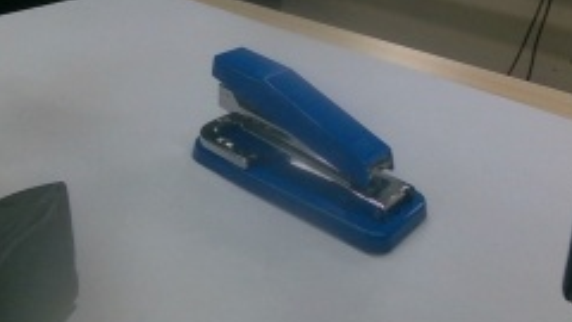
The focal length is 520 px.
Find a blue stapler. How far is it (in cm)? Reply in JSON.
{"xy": [287, 146], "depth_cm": 27.5}
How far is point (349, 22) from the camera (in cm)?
164.5
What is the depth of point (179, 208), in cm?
26.6
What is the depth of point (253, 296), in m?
0.217
